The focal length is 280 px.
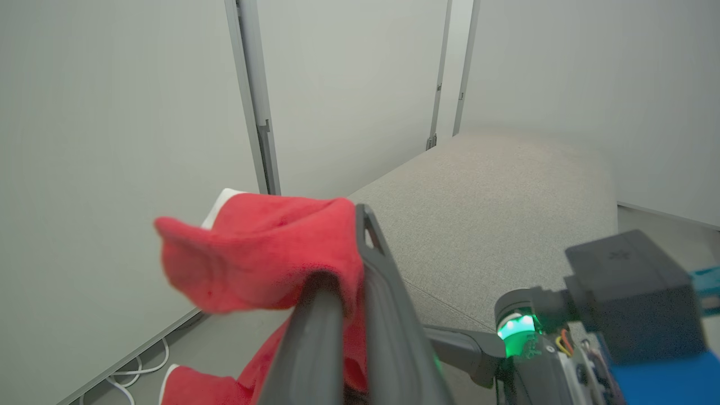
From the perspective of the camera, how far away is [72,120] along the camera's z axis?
1.392 ft

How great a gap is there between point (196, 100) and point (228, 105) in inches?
2.89

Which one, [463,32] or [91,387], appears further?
[463,32]

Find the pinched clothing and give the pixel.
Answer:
[253, 253]

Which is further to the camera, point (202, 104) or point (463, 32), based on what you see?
point (463, 32)

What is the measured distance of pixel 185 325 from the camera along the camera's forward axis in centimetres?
74.8

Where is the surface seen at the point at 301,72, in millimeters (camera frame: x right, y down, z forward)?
(-164, -344, 767)

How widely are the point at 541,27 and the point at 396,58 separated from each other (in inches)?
24.16

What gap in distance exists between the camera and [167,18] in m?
0.490

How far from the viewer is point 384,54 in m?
1.027

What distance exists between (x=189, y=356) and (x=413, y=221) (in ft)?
2.160

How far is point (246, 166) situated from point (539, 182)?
76.3 centimetres

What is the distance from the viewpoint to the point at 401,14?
1.027m

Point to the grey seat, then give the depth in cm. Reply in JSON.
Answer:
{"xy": [495, 214], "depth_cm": 56.3}

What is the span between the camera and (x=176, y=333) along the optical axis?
72.8cm

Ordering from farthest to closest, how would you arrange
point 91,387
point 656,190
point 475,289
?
point 656,190
point 91,387
point 475,289

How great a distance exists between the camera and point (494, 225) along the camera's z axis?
20.82 inches

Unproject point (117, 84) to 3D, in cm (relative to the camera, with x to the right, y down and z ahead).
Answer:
(-42.5, -19.4, 45.9)

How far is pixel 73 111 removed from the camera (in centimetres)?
42.3
